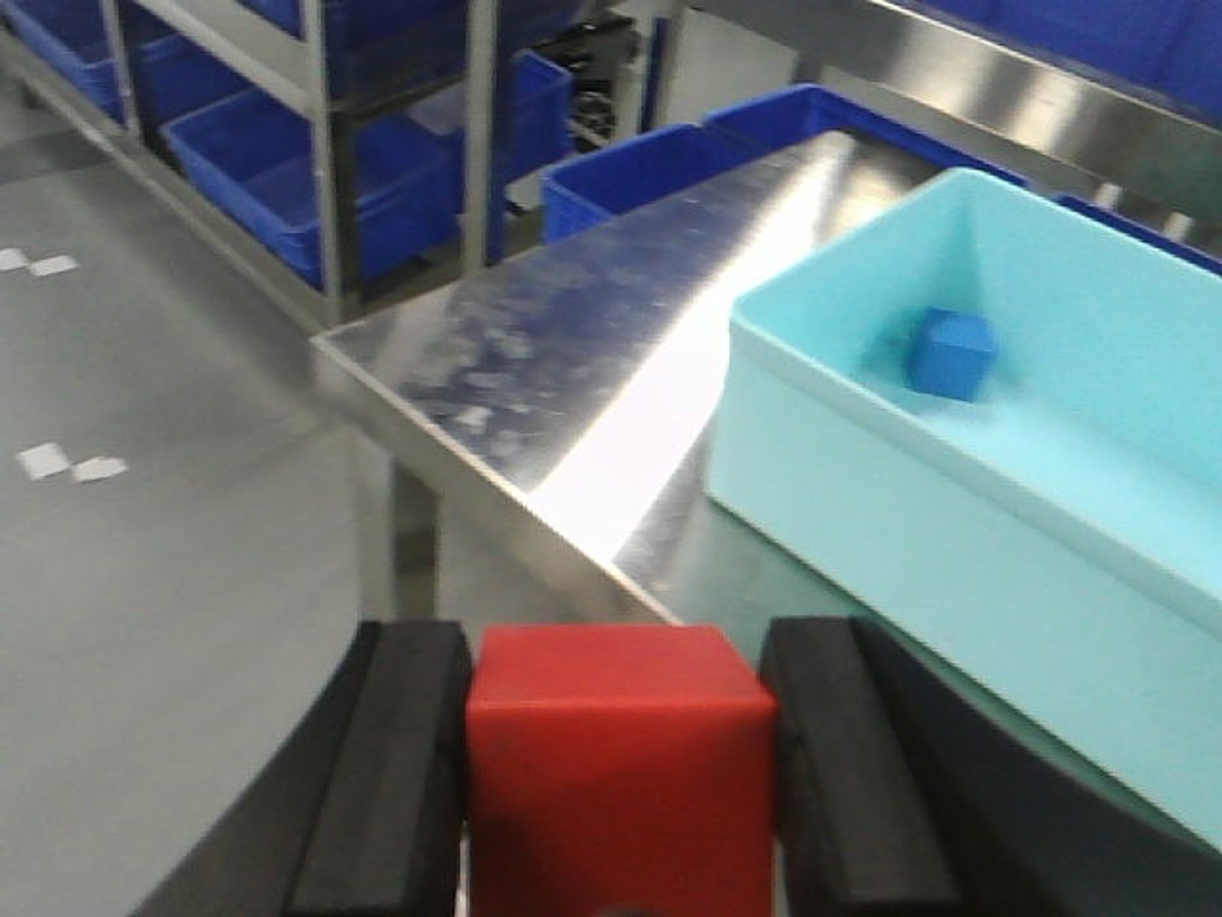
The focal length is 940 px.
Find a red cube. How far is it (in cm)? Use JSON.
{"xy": [621, 740], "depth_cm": 10.4}
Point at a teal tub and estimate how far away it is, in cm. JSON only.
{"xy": [1033, 526], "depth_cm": 32.4}
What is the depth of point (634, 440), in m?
0.464
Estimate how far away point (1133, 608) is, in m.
0.315
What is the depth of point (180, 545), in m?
1.322
